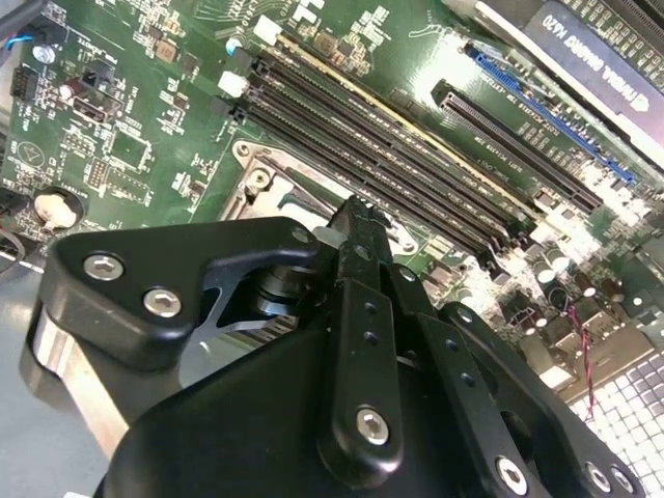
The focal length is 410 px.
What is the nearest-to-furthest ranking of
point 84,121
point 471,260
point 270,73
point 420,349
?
point 420,349
point 270,73
point 84,121
point 471,260

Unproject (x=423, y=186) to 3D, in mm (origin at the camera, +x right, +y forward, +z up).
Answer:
(43, 188, 28)

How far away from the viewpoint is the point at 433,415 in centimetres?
7.9

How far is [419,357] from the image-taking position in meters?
0.092

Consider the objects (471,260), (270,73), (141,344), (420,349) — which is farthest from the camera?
(471,260)

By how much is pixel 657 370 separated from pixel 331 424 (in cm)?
20.2

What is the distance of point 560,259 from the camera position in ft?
0.662

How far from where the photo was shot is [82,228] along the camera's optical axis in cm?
21.5

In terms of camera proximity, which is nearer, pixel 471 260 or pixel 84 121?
pixel 84 121

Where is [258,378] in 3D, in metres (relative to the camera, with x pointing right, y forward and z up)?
(-0.012, 0.070, -0.022)

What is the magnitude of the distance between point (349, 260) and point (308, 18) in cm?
10.1

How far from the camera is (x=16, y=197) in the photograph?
0.203m

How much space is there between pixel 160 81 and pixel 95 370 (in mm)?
143

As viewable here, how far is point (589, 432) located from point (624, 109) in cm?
7.8

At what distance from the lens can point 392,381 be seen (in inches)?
2.92

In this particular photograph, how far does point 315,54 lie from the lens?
16.1 centimetres

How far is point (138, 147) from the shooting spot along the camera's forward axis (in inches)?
7.41

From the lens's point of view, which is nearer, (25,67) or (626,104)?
(626,104)

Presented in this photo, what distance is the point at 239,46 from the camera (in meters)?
0.147

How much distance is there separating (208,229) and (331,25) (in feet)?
0.348

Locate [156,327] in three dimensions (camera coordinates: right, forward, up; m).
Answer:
(-0.028, 0.066, -0.013)

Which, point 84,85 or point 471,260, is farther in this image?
point 471,260

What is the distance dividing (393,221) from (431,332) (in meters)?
0.111
